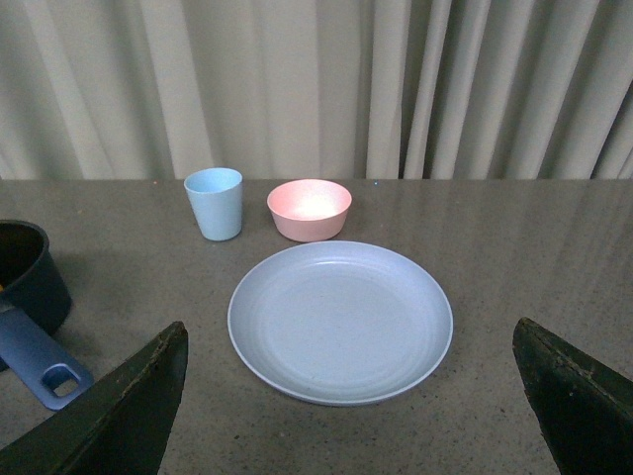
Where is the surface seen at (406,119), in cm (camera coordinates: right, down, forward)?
(15.6, -21.5, 68.7)

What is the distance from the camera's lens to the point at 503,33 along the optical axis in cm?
59.3

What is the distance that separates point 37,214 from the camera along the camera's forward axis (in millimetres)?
628

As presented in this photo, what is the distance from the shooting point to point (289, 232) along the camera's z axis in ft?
1.809

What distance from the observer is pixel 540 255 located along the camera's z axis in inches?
20.96

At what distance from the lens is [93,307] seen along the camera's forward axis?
1.464ft

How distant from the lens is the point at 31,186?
2.361ft

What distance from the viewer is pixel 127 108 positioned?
662mm

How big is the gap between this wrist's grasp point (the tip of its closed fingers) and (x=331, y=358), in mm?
288

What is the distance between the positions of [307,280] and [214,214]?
0.533 ft

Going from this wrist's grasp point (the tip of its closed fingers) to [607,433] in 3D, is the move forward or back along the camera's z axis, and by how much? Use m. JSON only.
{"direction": "back", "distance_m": 0.029}

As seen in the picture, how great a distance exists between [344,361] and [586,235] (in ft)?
1.450

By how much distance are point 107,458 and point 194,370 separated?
0.327 metres

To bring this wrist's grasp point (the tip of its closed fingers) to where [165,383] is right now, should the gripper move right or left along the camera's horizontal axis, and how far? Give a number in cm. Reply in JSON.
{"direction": "left", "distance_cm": 4.1}

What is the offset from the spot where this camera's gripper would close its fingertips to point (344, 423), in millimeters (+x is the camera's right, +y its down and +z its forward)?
(15, 128, 226)

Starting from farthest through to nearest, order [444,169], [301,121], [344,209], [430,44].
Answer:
[444,169] → [301,121] → [430,44] → [344,209]

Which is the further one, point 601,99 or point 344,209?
point 601,99

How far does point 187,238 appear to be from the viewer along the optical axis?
567 millimetres

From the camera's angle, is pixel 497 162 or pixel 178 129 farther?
pixel 497 162

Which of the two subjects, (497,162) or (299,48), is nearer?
(299,48)

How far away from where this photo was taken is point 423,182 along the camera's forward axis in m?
0.731

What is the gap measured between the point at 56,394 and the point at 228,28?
55.6 cm

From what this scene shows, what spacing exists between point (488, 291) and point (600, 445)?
1.390 feet

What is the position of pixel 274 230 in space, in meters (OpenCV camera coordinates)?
(-0.063, -0.018, 0.587)

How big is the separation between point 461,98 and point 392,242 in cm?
28.3

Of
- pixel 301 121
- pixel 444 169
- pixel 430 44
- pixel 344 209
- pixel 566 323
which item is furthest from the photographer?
pixel 444 169

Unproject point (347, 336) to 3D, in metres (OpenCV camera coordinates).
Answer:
(0.031, 0.096, 0.398)
